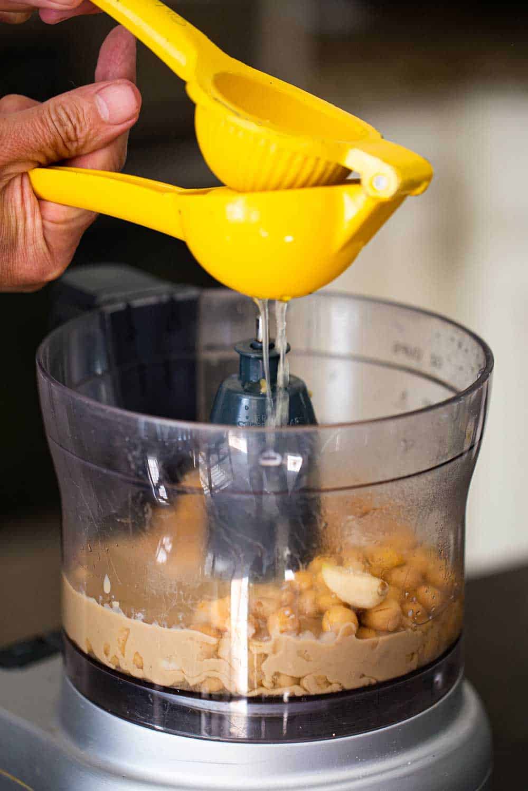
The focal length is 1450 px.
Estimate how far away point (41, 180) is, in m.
0.675
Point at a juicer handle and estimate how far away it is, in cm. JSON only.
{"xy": [112, 195], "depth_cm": 63.4}
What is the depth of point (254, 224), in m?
0.581
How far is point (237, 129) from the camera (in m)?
0.571
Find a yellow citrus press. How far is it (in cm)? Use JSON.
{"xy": [238, 224], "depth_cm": 58.4}
